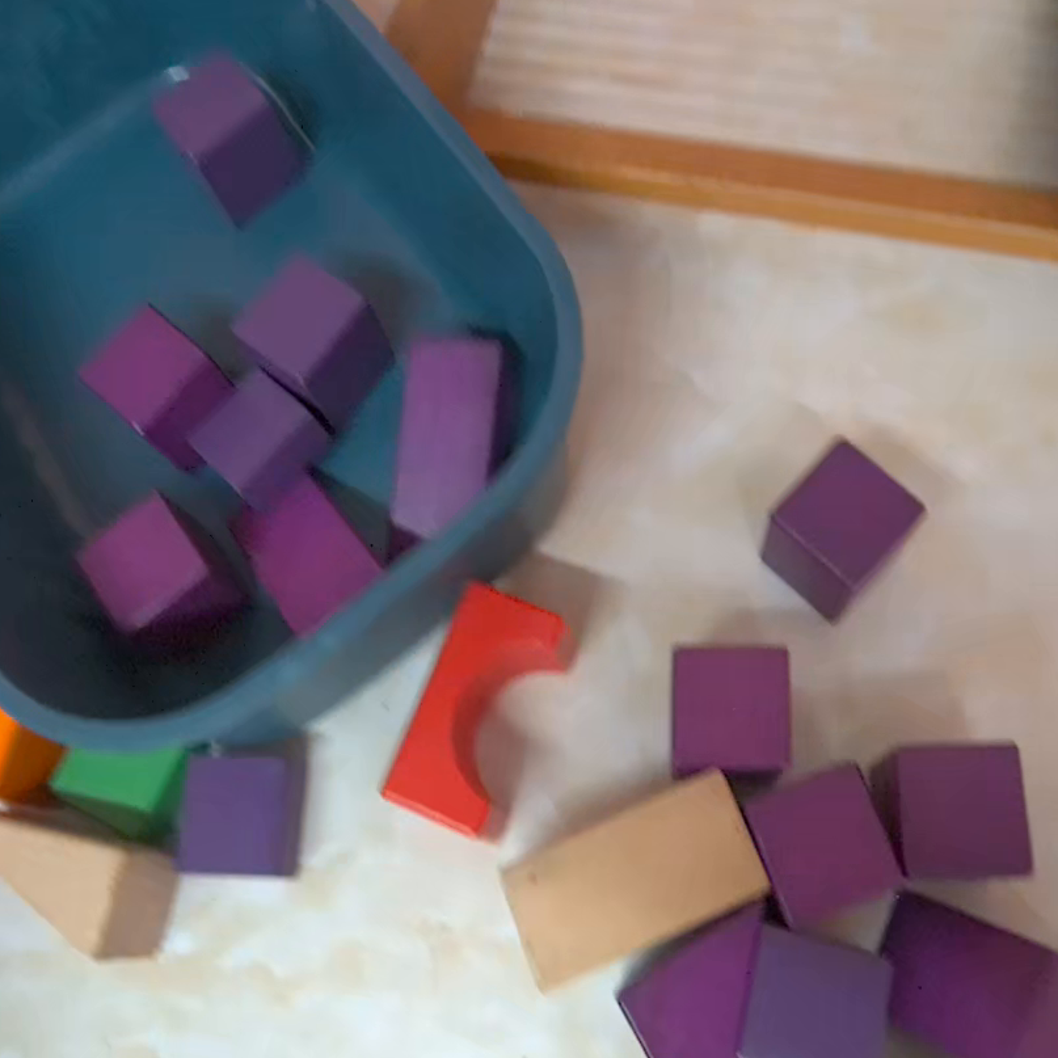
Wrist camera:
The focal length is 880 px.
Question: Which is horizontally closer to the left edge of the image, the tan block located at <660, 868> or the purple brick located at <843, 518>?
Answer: the tan block

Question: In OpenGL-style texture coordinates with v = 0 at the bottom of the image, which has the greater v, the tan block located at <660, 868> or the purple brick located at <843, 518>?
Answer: the purple brick

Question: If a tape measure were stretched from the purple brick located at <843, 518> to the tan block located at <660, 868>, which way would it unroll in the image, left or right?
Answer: left

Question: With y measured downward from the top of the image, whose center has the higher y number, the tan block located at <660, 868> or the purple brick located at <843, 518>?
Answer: the tan block

